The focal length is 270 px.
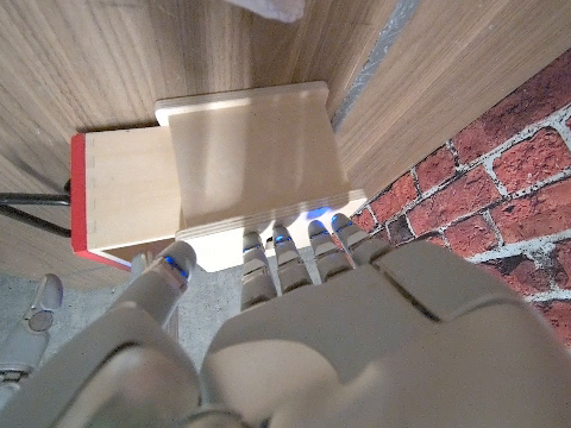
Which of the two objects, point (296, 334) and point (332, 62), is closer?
point (296, 334)

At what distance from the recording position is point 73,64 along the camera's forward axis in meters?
0.18

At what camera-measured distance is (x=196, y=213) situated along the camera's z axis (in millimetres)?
179

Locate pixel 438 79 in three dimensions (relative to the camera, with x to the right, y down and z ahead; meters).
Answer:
(0.169, -0.137, 0.288)

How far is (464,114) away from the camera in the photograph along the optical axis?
0.38 m

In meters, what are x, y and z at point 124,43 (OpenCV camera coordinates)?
(-0.099, -0.097, 0.172)

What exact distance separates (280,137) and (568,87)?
37.2 centimetres

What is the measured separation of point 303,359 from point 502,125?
1.568ft

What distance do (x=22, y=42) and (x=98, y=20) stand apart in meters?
0.04

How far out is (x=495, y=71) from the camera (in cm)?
30.3

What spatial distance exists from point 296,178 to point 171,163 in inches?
4.19

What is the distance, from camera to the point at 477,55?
267 mm

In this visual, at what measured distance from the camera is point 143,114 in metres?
0.23

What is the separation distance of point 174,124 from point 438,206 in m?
0.49

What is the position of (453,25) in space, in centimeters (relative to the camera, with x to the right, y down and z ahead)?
(14.5, -14.9, 22.4)

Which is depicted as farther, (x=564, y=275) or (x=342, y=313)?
(x=564, y=275)

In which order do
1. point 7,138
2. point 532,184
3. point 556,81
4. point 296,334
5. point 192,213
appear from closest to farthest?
point 296,334, point 192,213, point 7,138, point 556,81, point 532,184

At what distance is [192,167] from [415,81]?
246 millimetres

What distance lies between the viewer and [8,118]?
20.0 cm

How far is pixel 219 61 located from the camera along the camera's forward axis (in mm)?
200

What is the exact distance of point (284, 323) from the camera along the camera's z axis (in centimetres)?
6.8

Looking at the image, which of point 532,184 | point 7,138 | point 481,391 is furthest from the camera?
point 532,184

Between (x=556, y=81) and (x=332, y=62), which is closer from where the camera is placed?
(x=332, y=62)
